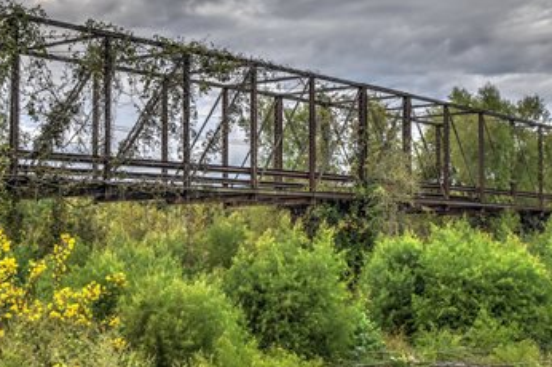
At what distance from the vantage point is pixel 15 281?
12817 millimetres

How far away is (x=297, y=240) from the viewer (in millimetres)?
15159

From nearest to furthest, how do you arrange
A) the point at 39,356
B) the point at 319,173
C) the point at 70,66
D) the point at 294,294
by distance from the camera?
the point at 39,356, the point at 294,294, the point at 70,66, the point at 319,173

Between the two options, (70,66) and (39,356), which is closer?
(39,356)

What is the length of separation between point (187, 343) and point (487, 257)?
906 cm

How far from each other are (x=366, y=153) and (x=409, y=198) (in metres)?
1.97

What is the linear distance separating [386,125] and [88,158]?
44.7 feet

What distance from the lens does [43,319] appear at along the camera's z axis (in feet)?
37.4

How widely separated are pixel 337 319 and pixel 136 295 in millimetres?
4207

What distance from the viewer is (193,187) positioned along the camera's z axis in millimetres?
19215

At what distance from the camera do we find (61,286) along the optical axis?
503 inches

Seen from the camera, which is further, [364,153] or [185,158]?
[364,153]

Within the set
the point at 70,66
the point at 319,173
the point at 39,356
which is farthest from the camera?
the point at 319,173

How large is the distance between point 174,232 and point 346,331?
19.1 ft

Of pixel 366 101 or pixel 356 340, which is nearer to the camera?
pixel 356 340

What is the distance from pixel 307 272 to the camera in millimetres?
14261

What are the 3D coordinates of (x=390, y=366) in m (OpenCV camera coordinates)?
(1.98, 3.18, 14.31)

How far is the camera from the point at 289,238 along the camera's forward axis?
1522 centimetres

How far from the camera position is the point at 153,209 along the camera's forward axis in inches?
779

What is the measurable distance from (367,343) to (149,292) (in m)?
5.54

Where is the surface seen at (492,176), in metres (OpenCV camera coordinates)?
(11.59, -0.38, 44.46)

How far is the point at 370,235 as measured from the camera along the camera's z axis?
2488 cm

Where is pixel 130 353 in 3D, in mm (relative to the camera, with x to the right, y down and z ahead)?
(-1953, 2274, 10942)
